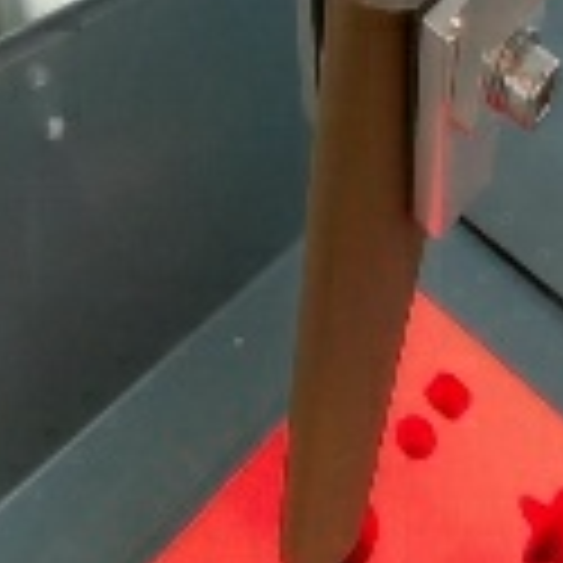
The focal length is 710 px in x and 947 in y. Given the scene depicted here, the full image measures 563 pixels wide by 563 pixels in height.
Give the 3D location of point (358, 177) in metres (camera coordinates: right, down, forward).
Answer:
(0.015, -0.015, 0.133)

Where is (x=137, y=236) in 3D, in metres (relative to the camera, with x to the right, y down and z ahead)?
(-0.073, -0.017, 0.371)

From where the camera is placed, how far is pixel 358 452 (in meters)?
0.19

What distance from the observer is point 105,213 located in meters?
0.36

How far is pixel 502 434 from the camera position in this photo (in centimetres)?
31.3

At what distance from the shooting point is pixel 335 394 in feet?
0.56

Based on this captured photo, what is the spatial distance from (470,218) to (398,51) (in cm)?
35.0

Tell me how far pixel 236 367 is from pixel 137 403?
55 mm

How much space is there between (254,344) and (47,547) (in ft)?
0.43

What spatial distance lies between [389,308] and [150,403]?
9.91 inches

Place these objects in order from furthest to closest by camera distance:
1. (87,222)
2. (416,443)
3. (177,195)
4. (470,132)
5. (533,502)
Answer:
(177,195) → (87,222) → (416,443) → (533,502) → (470,132)

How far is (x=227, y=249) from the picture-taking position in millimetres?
414

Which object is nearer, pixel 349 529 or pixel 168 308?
pixel 349 529

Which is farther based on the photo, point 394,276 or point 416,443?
point 416,443

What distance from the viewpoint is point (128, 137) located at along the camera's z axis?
1.160ft

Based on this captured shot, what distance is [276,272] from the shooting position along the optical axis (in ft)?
1.43

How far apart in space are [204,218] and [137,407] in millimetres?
85

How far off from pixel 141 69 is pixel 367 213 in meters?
0.24

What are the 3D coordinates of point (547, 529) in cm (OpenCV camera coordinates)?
(11.8, 8.3, 30.1)

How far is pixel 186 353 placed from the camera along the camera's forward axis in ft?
1.32

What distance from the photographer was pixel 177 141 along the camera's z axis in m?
0.37

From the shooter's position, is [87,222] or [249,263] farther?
[249,263]

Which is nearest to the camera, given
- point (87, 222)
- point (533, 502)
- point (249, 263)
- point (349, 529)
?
point (349, 529)
